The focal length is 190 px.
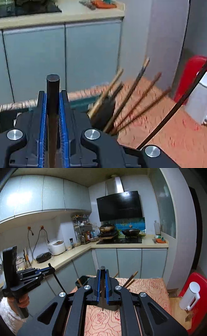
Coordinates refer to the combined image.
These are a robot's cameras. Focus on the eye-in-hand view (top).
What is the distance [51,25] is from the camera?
40.96 inches

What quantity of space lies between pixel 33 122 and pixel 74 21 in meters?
1.076

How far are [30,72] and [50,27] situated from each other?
1.013 ft

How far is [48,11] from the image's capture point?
42.68 inches

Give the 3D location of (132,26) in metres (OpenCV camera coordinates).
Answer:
(0.186, -0.333, 1.130)

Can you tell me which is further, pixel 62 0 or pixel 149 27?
pixel 62 0

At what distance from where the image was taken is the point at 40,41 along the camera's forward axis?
1065 millimetres

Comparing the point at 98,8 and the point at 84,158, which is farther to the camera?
the point at 98,8

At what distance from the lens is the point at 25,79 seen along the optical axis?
116.5cm

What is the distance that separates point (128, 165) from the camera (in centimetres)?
7.7

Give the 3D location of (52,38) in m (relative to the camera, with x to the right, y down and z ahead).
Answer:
(-0.295, -0.263, 1.089)

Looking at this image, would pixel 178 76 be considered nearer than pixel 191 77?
No

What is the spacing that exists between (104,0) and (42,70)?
0.624 m

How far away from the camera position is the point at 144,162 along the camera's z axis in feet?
0.246

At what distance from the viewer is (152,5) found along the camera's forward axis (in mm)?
930

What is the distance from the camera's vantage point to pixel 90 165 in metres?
0.073

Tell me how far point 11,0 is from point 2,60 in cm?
57.6
